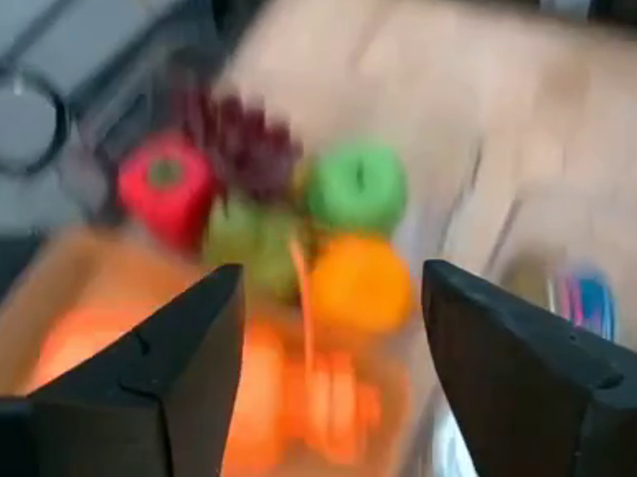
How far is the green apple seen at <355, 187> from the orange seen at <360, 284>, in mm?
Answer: Looks like 71mm.
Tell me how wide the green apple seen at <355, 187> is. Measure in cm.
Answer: Close to 6.9cm.
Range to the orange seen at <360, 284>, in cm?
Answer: It's about 33.0cm away.
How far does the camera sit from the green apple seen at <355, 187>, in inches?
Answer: I'd estimate 14.4in.
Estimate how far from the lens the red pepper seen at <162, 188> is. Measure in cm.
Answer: The red pepper seen at <162, 188> sits about 36.0cm away.
